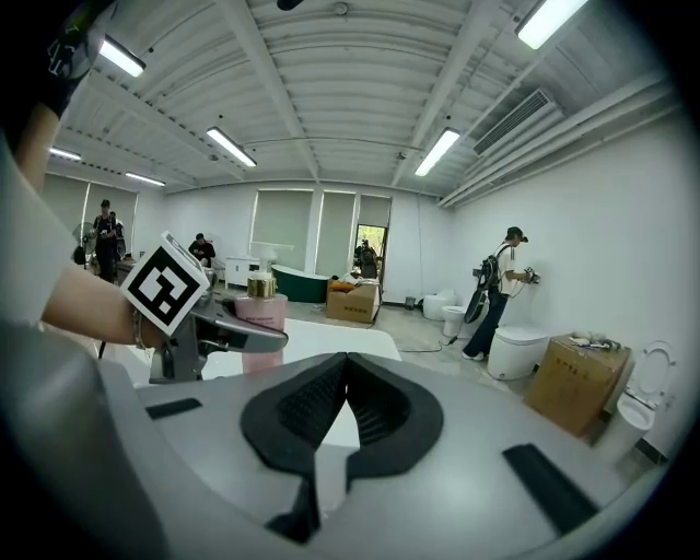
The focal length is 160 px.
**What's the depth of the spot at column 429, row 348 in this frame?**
188.8 cm.

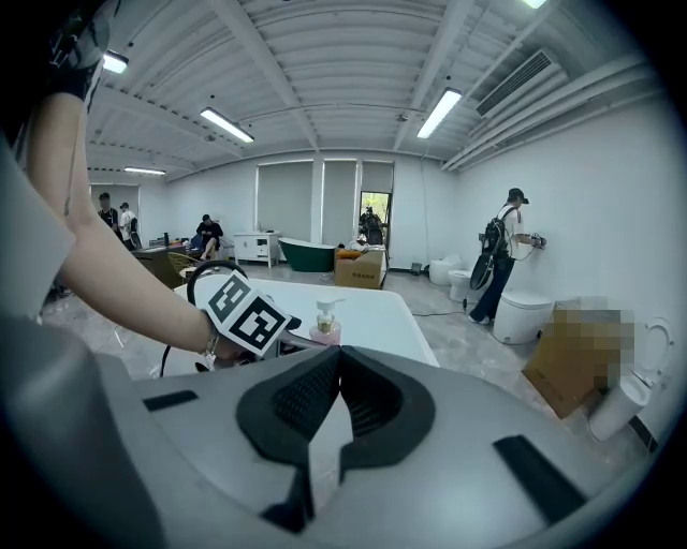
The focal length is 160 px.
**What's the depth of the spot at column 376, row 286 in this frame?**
253.2 cm.

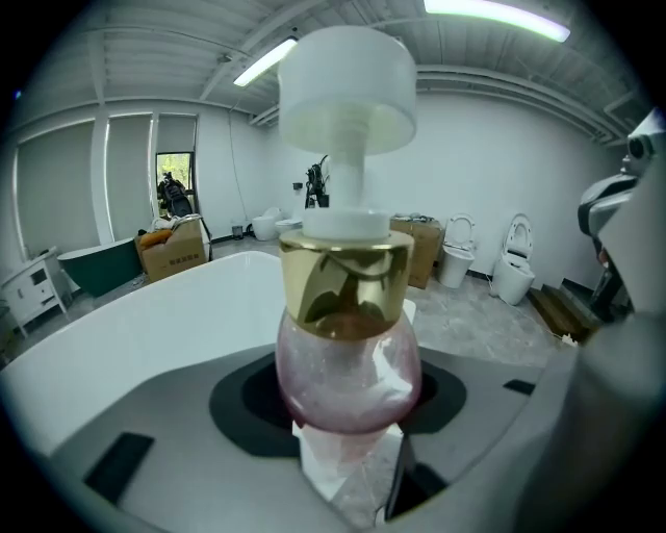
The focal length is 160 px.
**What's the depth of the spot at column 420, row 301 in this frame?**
136.2 cm.

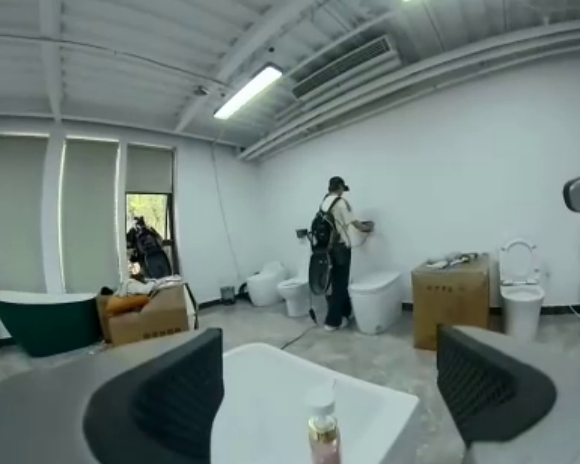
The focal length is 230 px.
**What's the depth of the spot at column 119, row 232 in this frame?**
281.4 cm.

